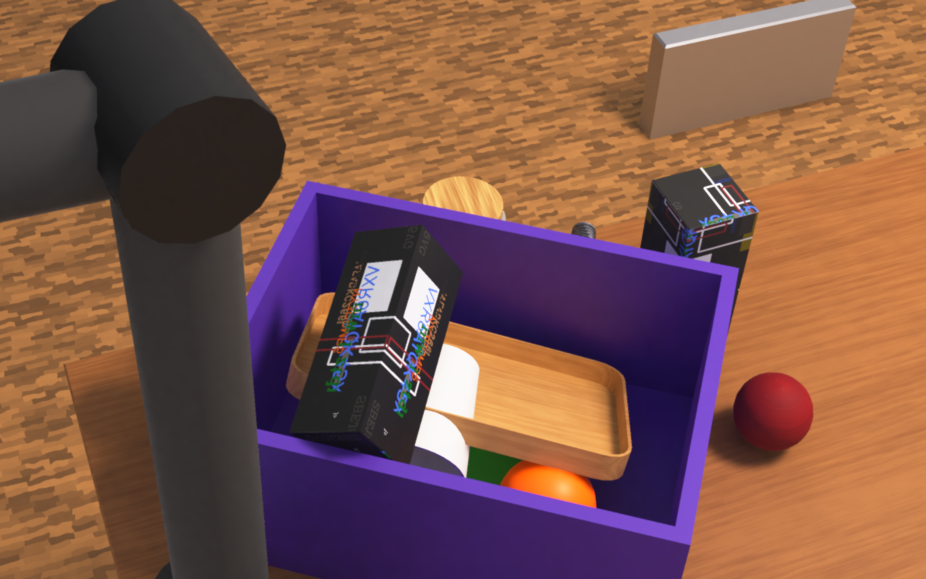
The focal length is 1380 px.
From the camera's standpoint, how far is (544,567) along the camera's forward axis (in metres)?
1.079

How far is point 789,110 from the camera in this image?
268.2 cm

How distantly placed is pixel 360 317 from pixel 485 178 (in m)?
1.433

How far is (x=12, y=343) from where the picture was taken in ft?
7.201

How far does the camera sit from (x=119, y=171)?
64.2cm

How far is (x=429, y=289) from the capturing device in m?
1.129

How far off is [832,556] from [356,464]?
1.463ft

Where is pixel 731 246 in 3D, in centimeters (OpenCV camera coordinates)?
(24.7, -3.9, 126.8)

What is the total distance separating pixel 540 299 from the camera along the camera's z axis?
1.288 metres

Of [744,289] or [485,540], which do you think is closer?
[485,540]

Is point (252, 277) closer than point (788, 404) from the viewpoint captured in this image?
No

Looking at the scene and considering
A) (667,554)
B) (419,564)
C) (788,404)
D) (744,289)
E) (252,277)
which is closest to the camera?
(667,554)

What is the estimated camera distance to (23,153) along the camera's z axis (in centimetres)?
65.6

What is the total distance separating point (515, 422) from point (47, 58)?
1.845 metres

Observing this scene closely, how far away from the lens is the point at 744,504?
1246 millimetres

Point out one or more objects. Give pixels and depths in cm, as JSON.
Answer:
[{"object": "ball", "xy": [772, 411], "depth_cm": 124.1}]

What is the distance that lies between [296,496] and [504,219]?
37.4 cm

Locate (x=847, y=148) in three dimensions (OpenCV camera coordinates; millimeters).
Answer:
(725, -265, 2606)
